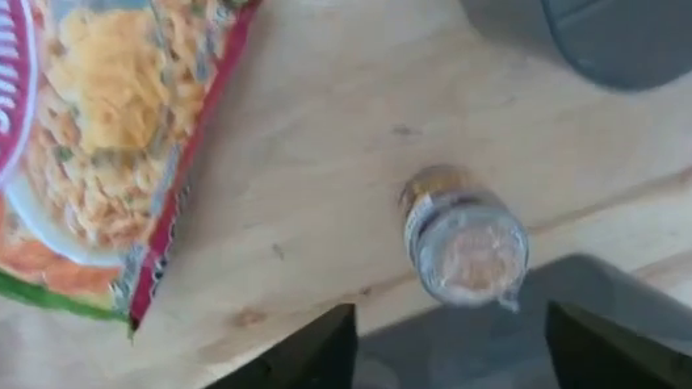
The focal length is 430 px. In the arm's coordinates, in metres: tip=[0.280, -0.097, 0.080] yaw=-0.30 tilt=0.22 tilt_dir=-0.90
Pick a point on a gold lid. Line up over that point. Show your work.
Gold lid: pixel (465, 243)
Going straight down, the gripper lands at: (422, 255)
Error right in the image ≈ 0.013 m
Error up in the image ≈ 0.006 m
Image right, in the arm's axes = (cos(yaw), sin(yaw)) = (cos(-0.30), sin(-0.30)) = (0.955, -0.296)
Image up, in the arm's axes = (-sin(yaw), cos(yaw)) = (0.296, 0.955)
Move = error right × image right + error up × image up = 0.013 × (0.955, -0.296) + 0.006 × (0.296, 0.955) = (0.014, 0.002) m
Goal = tip + move = (0.280, -0.097) + (0.014, 0.002) = (0.294, -0.095) m
Distance to move = √(0.014² + 0.002²) = 0.014 m
Lined up already (within 0.02 m)? 0.014 < 0.02, so yes
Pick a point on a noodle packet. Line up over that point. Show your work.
Noodle packet: pixel (92, 145)
Going straight down, the gripper lands at: (422, 255)
Error right in the image ≈ -0.092 m
Error up in the image ≈ 0.039 m
Image right, in the arm's axes = (cos(yaw), sin(yaw)) = (cos(-0.30), sin(-0.30)) = (0.955, -0.296)
Image up, in the arm's axes = (-sin(yaw), cos(yaw)) = (0.296, 0.955)
Move = error right × image right + error up × image up = -0.092 × (0.955, -0.296) + 0.039 × (0.296, 0.955) = (-0.076, 0.064) m
Goal = tip + move = (0.280, -0.097) + (-0.076, 0.064) = (0.204, -0.033) m
Distance to move = √((-0.076)² + 0.064²) = 0.099 m
Lined up already (within 0.02 m)? 0.099 ≥ 0.02, so no
